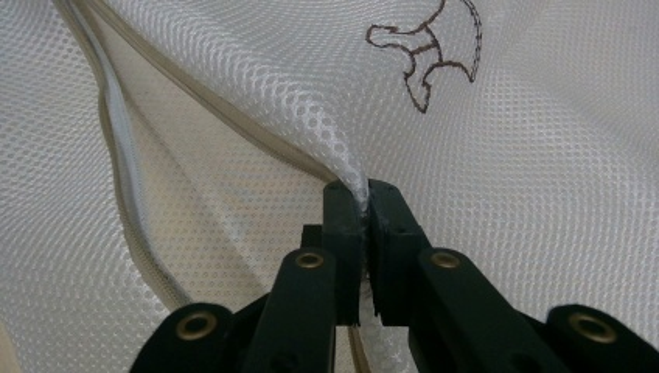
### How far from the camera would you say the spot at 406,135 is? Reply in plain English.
In camera coordinates, the spot at 406,135 has a depth of 0.184 m.

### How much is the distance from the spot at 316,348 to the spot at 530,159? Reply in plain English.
The actual distance between the spot at 316,348 and the spot at 530,159 is close to 0.185 m.

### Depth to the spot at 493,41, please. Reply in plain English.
The z-distance from the camera to the spot at 493,41 is 0.222 m.

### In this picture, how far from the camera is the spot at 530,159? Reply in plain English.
The depth of the spot at 530,159 is 0.189 m.

